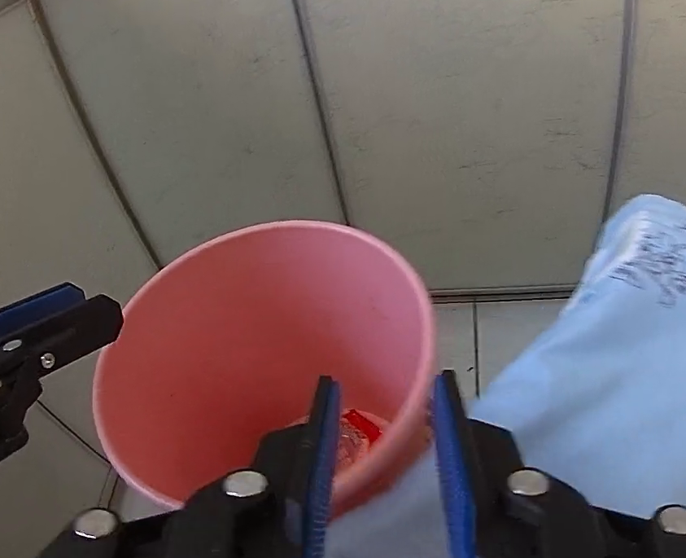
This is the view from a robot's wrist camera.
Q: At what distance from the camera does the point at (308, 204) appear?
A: I'd say 75.4 centimeters.
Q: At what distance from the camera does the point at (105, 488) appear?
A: I'd say 71.1 centimeters.
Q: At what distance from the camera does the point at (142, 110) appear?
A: I'd say 66.8 centimeters.
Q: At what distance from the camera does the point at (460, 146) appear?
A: I'd say 64.2 centimeters.
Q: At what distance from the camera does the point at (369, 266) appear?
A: I'd say 35.1 centimeters.
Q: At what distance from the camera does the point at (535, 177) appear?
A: I'd say 65.5 centimeters.
